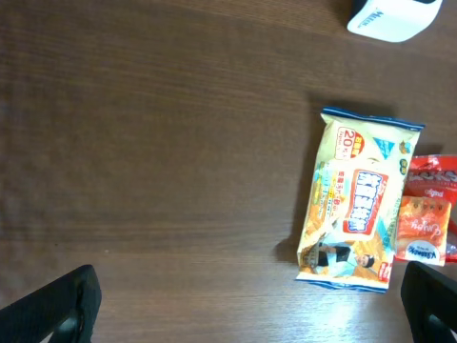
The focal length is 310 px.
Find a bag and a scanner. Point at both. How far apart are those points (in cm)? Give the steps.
Bag: pixel (355, 199), depth ≈ 38.8 cm
Scanner: pixel (393, 14), depth ≈ 34.7 cm
Difference in the image plane ≈ 21.5 cm
Depth difference = 38.8 − 34.7 = 4.1 cm
Straight-line distance = √(difference in the image plane² + depth difference²) = √(21.5² + 4.1²) = 21.9 cm
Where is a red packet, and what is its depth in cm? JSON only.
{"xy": [442, 175], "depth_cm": 41.6}
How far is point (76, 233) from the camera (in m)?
0.340
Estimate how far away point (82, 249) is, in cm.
34.2
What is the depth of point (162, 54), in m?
0.346
